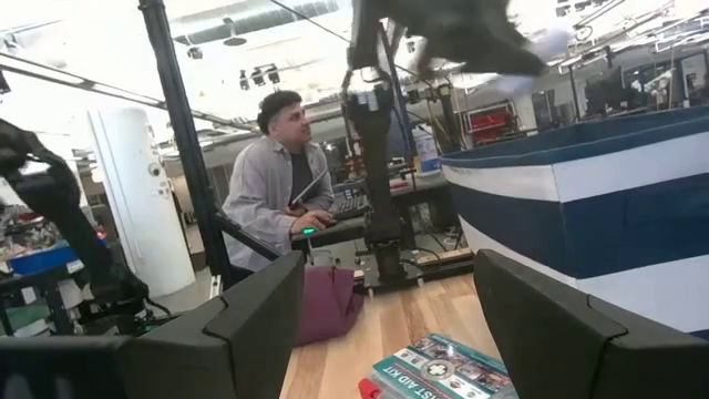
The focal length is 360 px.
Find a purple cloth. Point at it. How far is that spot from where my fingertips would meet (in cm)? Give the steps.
Where the fingertips would meet: pixel (390, 262), depth ≈ 10.9 cm
Purple cloth: pixel (330, 300), depth ≈ 64.4 cm
Ahead = object depth - fingertip depth = 64.4 - 10.9 = 53.5 cm
Right of the fingertips ≈ -5.6 cm
Down from the fingertips ≈ 16.1 cm
Distance = √(ahead² + right² + down²) = √(53.5² + (-5.6)² + 16.1²) = 56.1 cm
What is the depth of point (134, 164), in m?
3.641
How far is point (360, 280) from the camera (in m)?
0.803
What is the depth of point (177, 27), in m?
3.688
